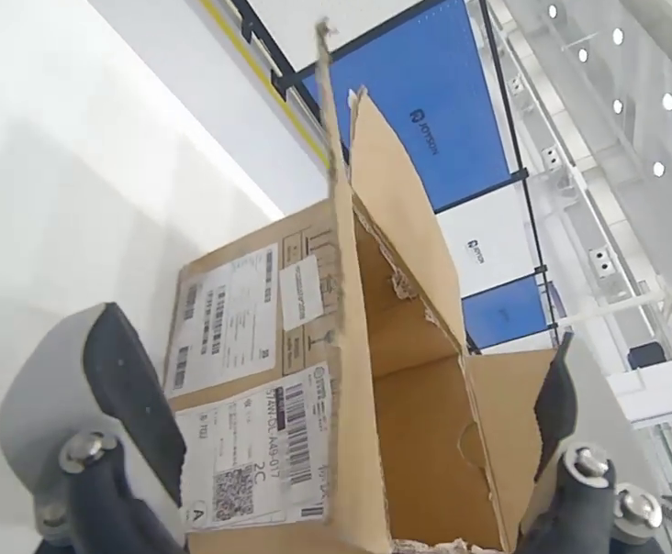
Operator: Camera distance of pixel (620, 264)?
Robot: 233.2 inches or so.
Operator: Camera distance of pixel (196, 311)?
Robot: 13.1 inches or so.
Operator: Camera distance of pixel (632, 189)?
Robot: 243.6 inches or so.
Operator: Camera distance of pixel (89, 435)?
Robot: 3.1 inches or so.
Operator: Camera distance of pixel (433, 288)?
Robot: 18.1 inches or so.
